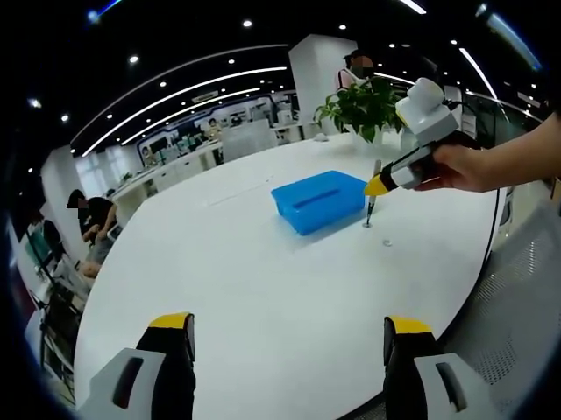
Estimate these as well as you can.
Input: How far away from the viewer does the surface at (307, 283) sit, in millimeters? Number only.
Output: 248
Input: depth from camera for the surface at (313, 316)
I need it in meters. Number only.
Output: 0.204
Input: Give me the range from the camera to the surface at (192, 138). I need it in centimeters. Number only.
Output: 406.7
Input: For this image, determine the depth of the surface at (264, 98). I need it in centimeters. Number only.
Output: 434.7
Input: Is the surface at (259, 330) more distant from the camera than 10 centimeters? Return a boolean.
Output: True
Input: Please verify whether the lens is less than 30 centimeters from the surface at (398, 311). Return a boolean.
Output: True
